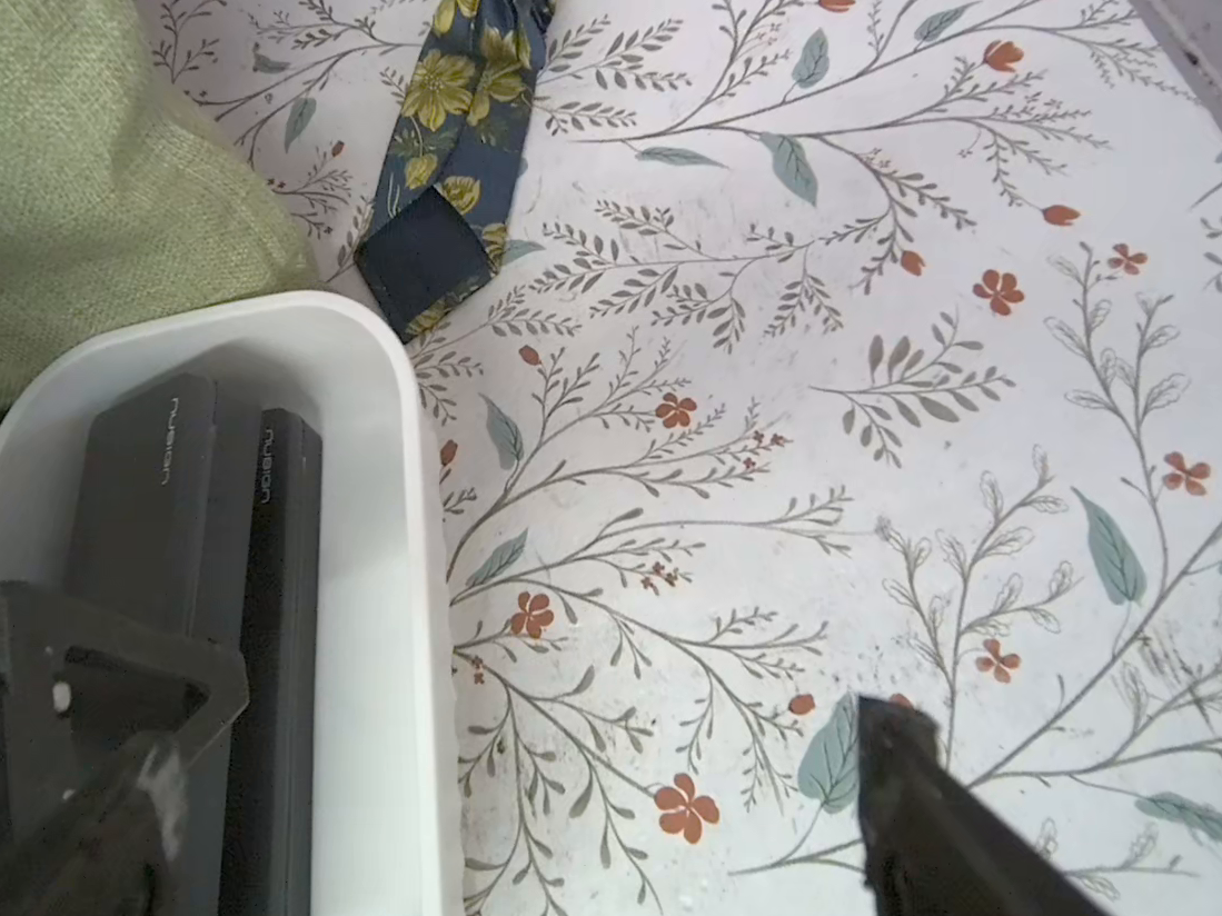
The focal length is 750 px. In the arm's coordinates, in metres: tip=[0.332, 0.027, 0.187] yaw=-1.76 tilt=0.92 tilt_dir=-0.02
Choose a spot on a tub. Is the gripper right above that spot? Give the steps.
Tub: pixel (373, 514)
Spot straight below the gripper: (635, 755)
Offset right in the picture ≈ -0.098 m
Offset up in the picture ≈ 0.079 m
Picture right, in the arm's axes = (cos(yaw), sin(yaw)) = (cos(-1.76), sin(-1.76)) = (-0.188, -0.982)
Picture up, in the arm's axes = (-sin(yaw), cos(yaw)) = (0.982, -0.188)
Move = offset right × picture right + offset up × picture up = -0.098 × (-0.188, -0.982) + 0.079 × (0.982, -0.188) = (0.096, 0.081) m
Target = tip + move = (0.332, 0.027) + (0.096, 0.081) = (0.428, 0.108) m
Distance to move = √(0.096² + 0.081²) = 0.126 m
Lined up (within 0.02 m)? 0.126 ≥ 0.02, so no
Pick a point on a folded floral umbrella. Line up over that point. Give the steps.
Folded floral umbrella: pixel (488, 50)
Spot straight below the gripper: (635, 755)
Offset right in the picture ≈ -0.050 m
Offset up in the picture ≈ 0.282 m
Picture right, in the arm's axes = (cos(yaw), sin(yaw)) = (cos(-1.76), sin(-1.76)) = (-0.188, -0.982)
Picture up, in the arm's axes = (-sin(yaw), cos(yaw)) = (0.982, -0.188)
Move = offset right × picture right + offset up × picture up = -0.050 × (-0.188, -0.982) + 0.282 × (0.982, -0.188) = (0.286, -0.004) m
Target = tip + move = (0.332, 0.027) + (0.286, -0.004) = (0.618, 0.023) m
Distance to move = √(0.286² + (-0.004)²) = 0.286 m
Already lined up (within 0.02 m)? 0.286 ≥ 0.02, so no
